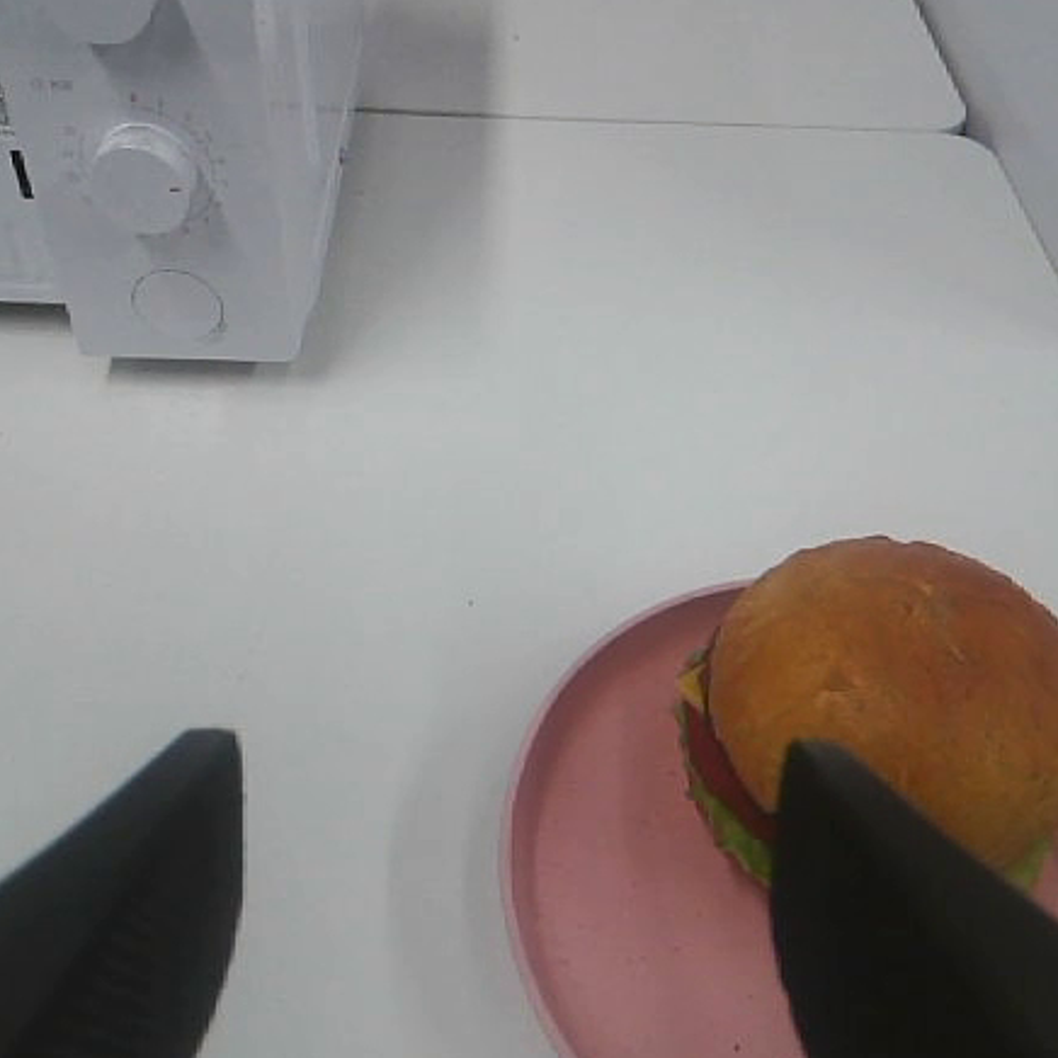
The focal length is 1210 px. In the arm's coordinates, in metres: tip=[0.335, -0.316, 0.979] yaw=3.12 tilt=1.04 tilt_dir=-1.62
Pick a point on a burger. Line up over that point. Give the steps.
Burger: pixel (886, 695)
Going straight down, the gripper lands: below the picture
Gap right in the picture ≈ 0.097 m
Gap up in the picture ≈ 0.095 m
Picture right, in the arm's axes = (cos(yaw), sin(yaw)) = (cos(3.12), sin(3.12)) = (-1.000, 0.022)
Picture up, in the arm's axes = (-sin(yaw), cos(yaw)) = (-0.022, -1.000)
Move = gap right × picture right + gap up × picture up = 0.097 × (-1.000, 0.022) + 0.095 × (-0.022, -1.000) = (-0.099, -0.093) m
New position = tip + move = (0.335, -0.316) + (-0.099, -0.093) = (0.236, -0.409) m
Length of the move = √((-0.099)² + (-0.093)²) = 0.136 m
Lined up before the move (within 0.02 m)? 0.136 ≥ 0.02, so no
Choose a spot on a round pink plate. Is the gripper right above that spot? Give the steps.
Round pink plate: pixel (641, 862)
Going straight down, the gripper lands: below the picture
Gap right in the picture ≈ 0.050 m
Gap up in the picture ≈ 0.089 m
Picture right, in the arm's axes = (cos(yaw), sin(yaw)) = (cos(3.12), sin(3.12)) = (-1.000, 0.022)
Picture up, in the arm's axes = (-sin(yaw), cos(yaw)) = (-0.022, -1.000)
Move = gap right × picture right + gap up × picture up = 0.050 × (-1.000, 0.022) + 0.089 × (-0.022, -1.000) = (-0.052, -0.088) m
New position = tip + move = (0.335, -0.316) + (-0.052, -0.088) = (0.283, -0.404) m
Length of the move = √((-0.052)² + (-0.088)²) = 0.102 m
Lined up (within 0.02 m)? 0.102 ≥ 0.02, so no
